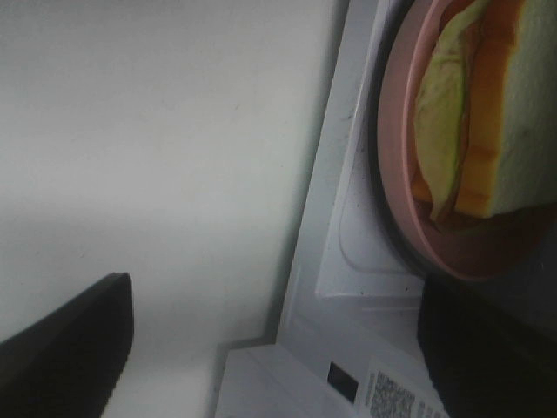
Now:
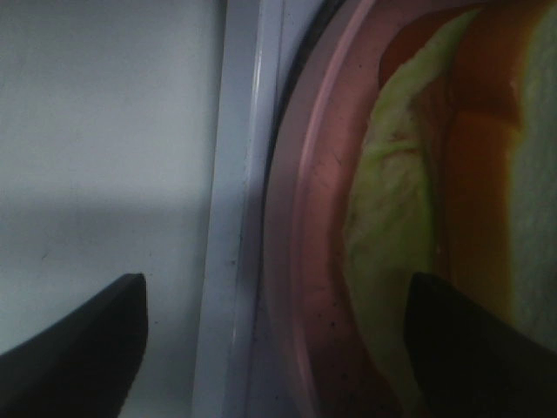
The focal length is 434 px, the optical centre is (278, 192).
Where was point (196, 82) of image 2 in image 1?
[327, 16]
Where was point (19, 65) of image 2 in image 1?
out of view
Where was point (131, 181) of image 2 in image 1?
[286, 70]
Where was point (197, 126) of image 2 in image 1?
[324, 44]
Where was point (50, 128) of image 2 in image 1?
[253, 28]
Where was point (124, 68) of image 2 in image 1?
[292, 0]
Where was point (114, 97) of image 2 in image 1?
[285, 17]
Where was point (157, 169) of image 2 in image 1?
[300, 66]
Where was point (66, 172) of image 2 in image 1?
[256, 56]
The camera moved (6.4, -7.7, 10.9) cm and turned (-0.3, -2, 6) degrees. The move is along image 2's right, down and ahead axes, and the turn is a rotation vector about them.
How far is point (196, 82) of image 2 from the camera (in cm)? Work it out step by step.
Match in image 1: (327, 16)
Lens distortion: small
Without the rotation = (327, 16) rotated by (0.3, 2, -6) degrees = (324, 8)
Disparity in x = 324 - 196 = 128 px
Pixels from centre = 324 - 278 = 46 px
Depth = (focal length * move right - pixels from centre * move ahead) / disparity = (434 * 6.4 - 46 * 10.9) / 128 = (2777.6 - 501.4) / 128 = 2276.2 / 128 = 17.8 cm
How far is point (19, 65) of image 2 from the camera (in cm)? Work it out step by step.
Match in image 1: out of view, so can't triangulate
Estimated depth ≈ 14.8 cm
